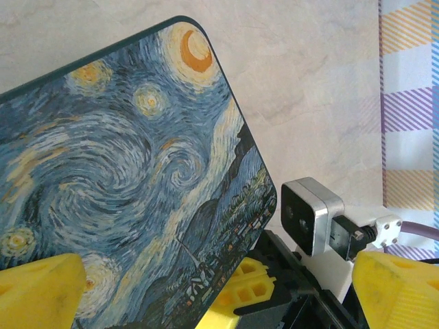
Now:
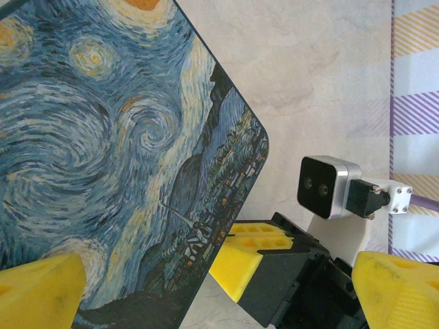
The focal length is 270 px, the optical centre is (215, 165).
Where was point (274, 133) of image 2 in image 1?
[267, 143]
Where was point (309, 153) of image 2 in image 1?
[301, 160]
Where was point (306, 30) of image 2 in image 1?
[295, 37]
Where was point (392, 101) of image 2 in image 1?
[382, 98]
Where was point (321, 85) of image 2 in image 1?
[311, 90]
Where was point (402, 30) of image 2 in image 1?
[390, 27]
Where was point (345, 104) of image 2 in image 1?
[336, 107]
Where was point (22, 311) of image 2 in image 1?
on the gripper
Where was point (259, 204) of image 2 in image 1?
hidden
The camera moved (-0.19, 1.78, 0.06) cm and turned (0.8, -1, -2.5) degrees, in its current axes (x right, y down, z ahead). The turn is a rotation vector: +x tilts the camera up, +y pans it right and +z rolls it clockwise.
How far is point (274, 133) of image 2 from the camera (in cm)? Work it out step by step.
In image 1: (267, 143)
Lens distortion: small
With the camera's turn undone = (267, 143) rotated by (-0.8, 1, 2.5) degrees = (273, 149)
Disparity in y = 149 - 133 = 16 px
Pixels from centre = 149 - 165 = -16 px
Depth = (focal length * move down - pixels from centre * move ahead) / disparity = (270 * 1.78 - (-16) * 0.06) / 16 = (480.6 - (-0.96)) / 16 = 481.56 / 16 = 30.1 cm
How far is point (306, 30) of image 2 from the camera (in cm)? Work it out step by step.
In image 1: (295, 37)
Lens distortion: small
With the camera's turn undone = (295, 37) rotated by (-0.8, 1, 2.5) degrees = (305, 45)
Disparity in y = 45 - 30 = 15 px
Pixels from centre = 45 - 165 = -120 px
Depth = (focal length * move down - pixels from centre * move ahead) / disparity = (270 * 1.78 - (-120) * 0.06) / 15 = (480.6 - (-7.2)) / 15 = 487.8 / 15 = 32.5 cm
